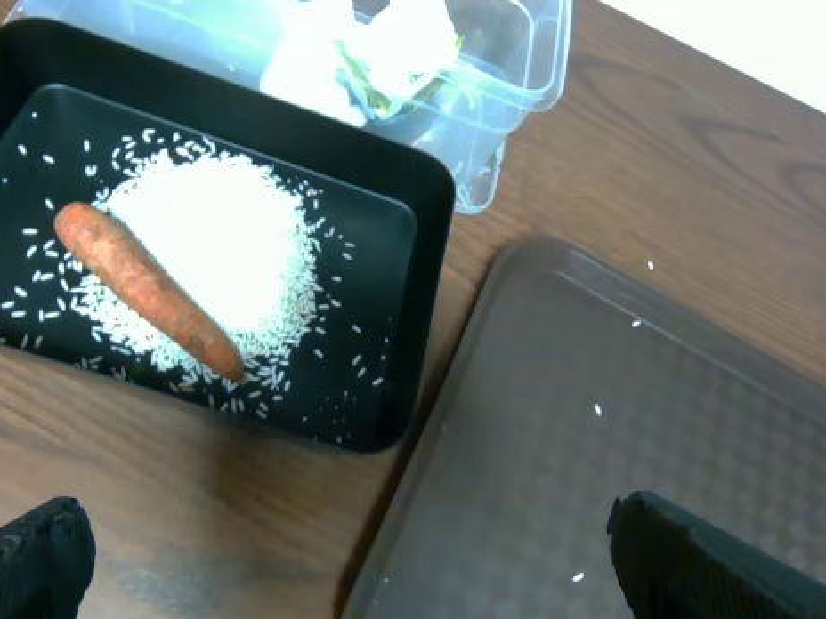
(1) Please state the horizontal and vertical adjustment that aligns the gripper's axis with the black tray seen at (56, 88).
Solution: Translate 0.182 m to the left and 0.045 m up.
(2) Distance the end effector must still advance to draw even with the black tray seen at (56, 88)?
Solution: The black tray seen at (56, 88): 0.314 m.
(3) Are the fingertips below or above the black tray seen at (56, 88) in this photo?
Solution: In the photo, the fingertips are below the black tray seen at (56, 88).
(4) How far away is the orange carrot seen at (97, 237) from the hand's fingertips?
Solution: approx 0.247 m
